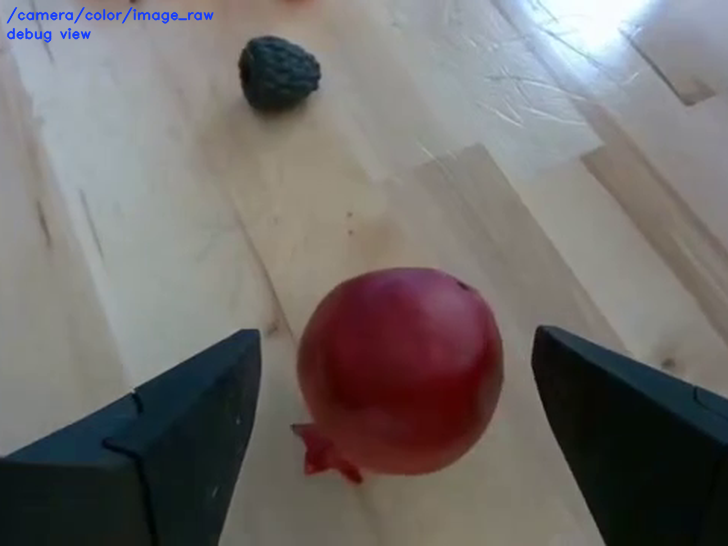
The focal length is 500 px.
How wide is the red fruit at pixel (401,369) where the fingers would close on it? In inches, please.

1.8 in.

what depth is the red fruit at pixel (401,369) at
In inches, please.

3.8 in.

